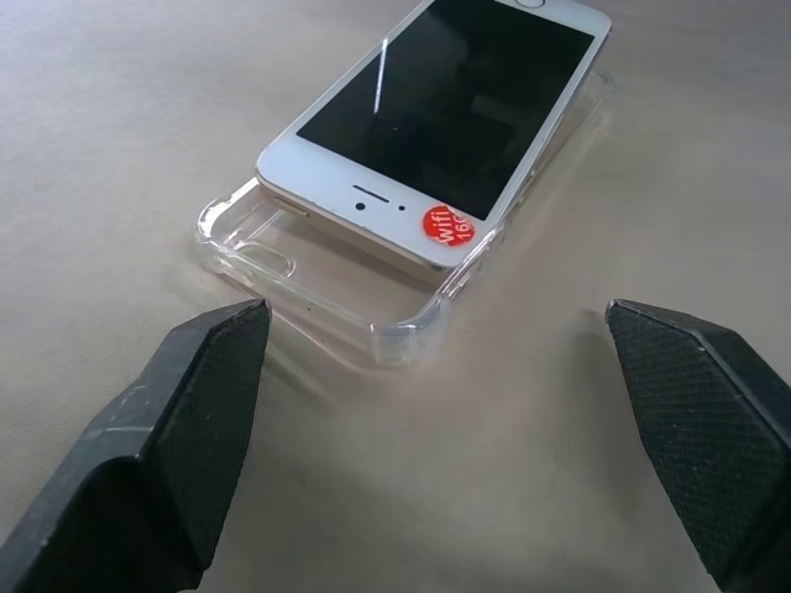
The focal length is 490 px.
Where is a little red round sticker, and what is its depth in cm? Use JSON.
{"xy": [446, 227], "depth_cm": 10.8}
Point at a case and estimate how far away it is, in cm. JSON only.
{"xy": [372, 314], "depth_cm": 10.8}
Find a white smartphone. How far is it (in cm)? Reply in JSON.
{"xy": [413, 163], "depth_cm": 11.8}
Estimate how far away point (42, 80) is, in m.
0.151
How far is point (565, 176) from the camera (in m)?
0.137
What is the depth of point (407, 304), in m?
0.110
